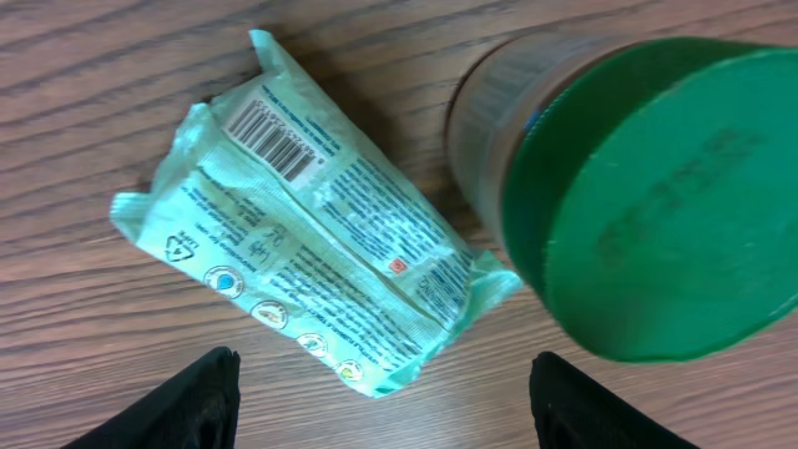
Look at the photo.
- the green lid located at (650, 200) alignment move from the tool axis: 1.8 in right, 1.8 in up
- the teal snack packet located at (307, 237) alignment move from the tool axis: 1.1 in left, 0.5 in up
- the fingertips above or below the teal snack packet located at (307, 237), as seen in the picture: below
